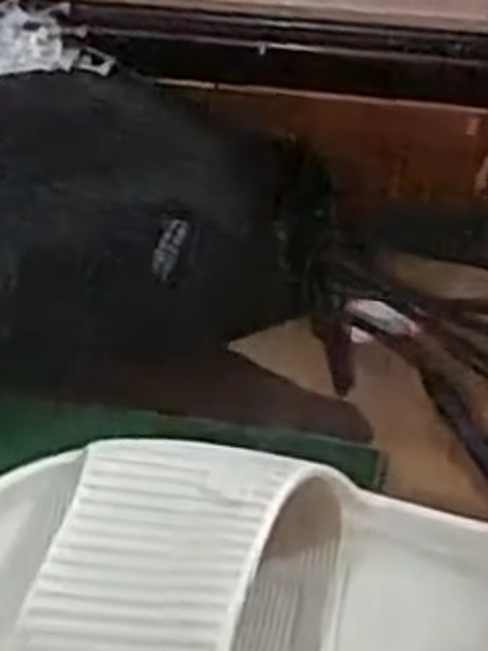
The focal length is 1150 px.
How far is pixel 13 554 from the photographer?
1.439 feet

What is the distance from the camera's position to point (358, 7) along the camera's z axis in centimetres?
48.4

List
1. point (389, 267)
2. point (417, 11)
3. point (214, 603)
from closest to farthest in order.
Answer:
point (214, 603)
point (417, 11)
point (389, 267)

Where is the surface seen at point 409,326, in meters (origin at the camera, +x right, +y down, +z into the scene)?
(0.074, 0.000, 0.513)

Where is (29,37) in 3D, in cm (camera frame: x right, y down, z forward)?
(-9.5, -12.8, 51.7)

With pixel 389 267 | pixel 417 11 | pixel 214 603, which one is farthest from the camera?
pixel 389 267

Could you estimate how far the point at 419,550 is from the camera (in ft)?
1.404

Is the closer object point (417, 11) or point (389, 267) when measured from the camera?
point (417, 11)

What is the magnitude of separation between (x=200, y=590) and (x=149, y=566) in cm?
2.1

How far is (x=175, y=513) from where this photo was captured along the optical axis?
409 millimetres

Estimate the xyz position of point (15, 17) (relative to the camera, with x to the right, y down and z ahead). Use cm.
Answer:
(-10.3, -13.9, 52.5)

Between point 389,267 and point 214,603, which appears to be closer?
point 214,603

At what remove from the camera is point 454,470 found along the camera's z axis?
0.465m

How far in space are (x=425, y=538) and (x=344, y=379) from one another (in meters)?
0.095

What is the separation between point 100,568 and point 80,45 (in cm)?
23.9

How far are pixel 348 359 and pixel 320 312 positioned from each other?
2.7 cm

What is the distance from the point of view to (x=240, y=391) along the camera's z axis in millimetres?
508

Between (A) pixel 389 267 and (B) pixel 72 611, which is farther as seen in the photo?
(A) pixel 389 267

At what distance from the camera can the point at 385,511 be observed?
43.4 centimetres

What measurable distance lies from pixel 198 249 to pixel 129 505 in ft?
0.479

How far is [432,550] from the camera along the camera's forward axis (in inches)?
16.84

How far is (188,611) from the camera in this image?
0.392 meters

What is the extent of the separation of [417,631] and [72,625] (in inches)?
4.80
